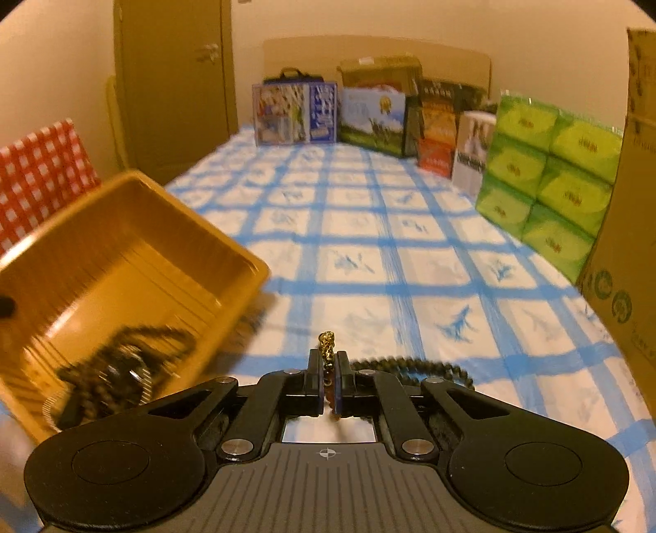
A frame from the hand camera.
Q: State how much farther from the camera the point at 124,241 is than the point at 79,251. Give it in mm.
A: 55
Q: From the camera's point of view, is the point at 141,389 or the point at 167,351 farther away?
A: point at 167,351
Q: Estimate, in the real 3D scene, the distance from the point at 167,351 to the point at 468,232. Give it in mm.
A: 464
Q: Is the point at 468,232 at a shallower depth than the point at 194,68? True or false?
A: true
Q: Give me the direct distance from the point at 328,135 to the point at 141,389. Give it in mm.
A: 957
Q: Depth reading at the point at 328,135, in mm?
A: 972
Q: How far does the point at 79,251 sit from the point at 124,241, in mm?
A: 62
